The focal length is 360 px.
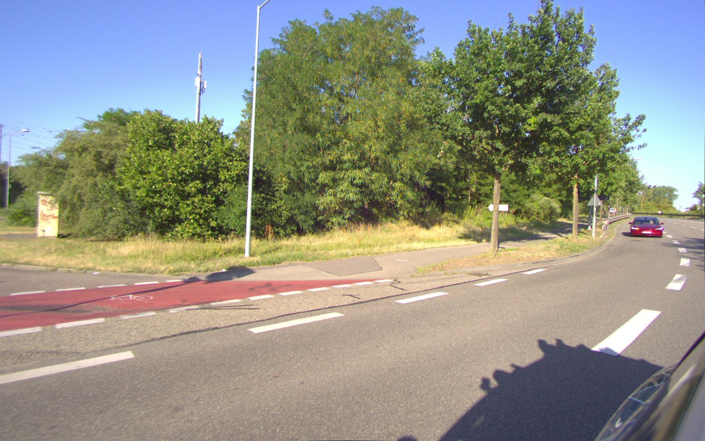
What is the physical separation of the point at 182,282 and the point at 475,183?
108 ft

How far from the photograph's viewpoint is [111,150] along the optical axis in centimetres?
1506

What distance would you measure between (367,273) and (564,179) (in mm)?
16476

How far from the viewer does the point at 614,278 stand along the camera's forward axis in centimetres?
943

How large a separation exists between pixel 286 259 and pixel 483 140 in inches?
321

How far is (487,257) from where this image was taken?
12.7 metres

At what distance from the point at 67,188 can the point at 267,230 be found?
8.60 m

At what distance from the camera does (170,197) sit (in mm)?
14524

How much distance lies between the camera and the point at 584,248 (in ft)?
53.7

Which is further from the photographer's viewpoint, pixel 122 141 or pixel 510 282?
pixel 122 141

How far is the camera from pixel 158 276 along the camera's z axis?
9808 mm

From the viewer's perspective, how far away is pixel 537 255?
13.5 metres

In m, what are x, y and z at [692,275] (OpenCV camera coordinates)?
(9.52, 1.56, 10.05)

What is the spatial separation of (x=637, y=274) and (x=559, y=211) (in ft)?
114

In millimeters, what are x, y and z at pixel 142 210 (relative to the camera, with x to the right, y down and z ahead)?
(-8559, -227, 15169)

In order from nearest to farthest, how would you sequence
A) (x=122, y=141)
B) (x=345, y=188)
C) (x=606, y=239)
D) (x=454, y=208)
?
1. (x=122, y=141)
2. (x=345, y=188)
3. (x=606, y=239)
4. (x=454, y=208)

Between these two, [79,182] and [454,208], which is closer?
[79,182]

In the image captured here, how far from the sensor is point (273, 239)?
1701cm

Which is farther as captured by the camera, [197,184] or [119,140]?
[119,140]

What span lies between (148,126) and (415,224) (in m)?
16.9

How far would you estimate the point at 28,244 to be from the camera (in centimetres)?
1375

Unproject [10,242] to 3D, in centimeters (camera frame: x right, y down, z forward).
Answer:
(-1314, 99, 1418)

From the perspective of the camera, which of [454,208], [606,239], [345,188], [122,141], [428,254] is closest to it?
[428,254]
